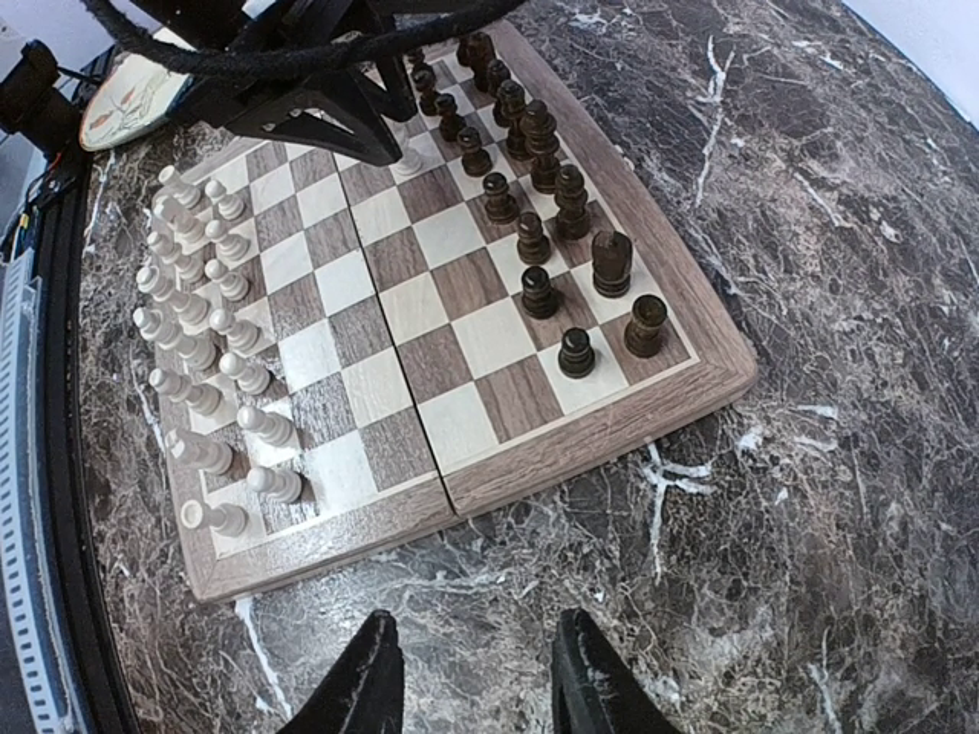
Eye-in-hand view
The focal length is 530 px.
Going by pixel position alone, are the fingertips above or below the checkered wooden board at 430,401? below
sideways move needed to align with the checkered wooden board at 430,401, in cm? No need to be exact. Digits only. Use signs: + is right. -2
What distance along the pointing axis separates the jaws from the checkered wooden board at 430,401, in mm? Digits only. 138
